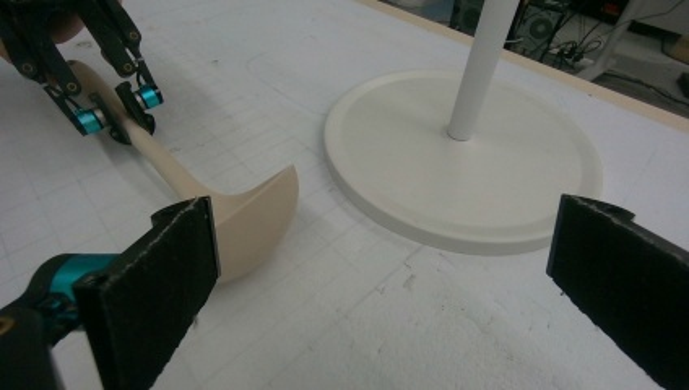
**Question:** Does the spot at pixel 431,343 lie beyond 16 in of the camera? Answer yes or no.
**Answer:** No

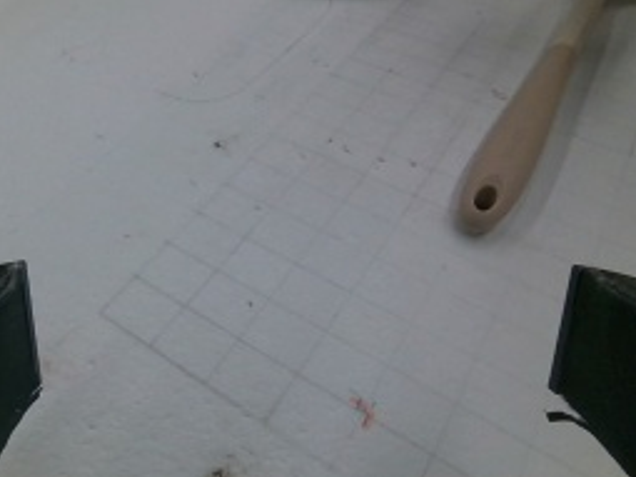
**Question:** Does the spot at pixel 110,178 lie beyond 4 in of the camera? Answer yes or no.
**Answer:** Yes

